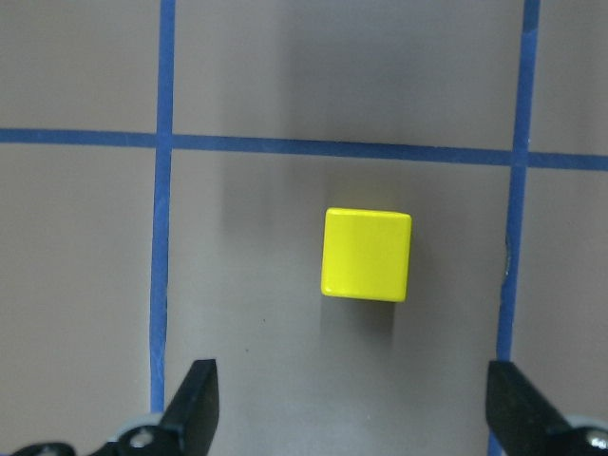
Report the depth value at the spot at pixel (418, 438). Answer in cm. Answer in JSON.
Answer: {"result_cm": 32}
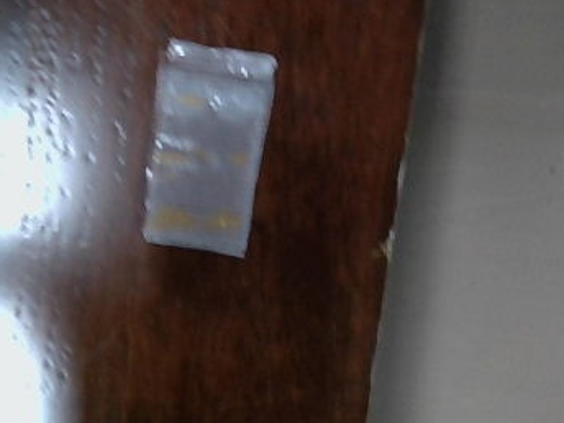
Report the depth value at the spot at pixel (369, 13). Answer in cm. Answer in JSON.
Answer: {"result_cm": 21}
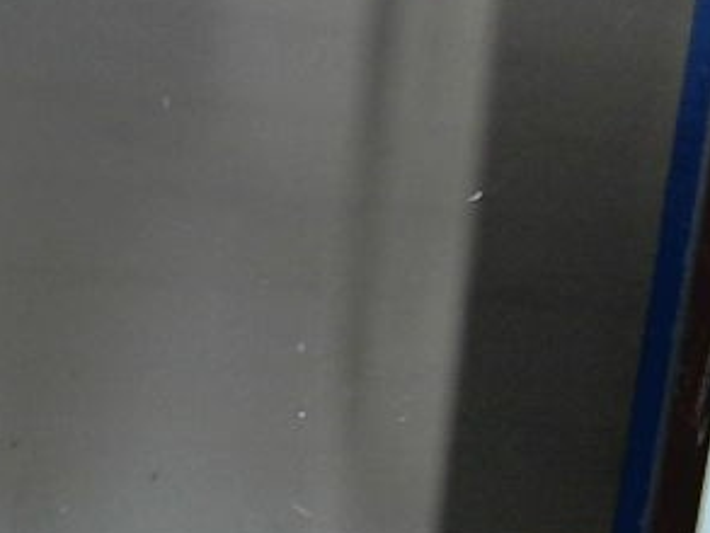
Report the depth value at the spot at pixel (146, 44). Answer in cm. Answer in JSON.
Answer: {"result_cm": 25}
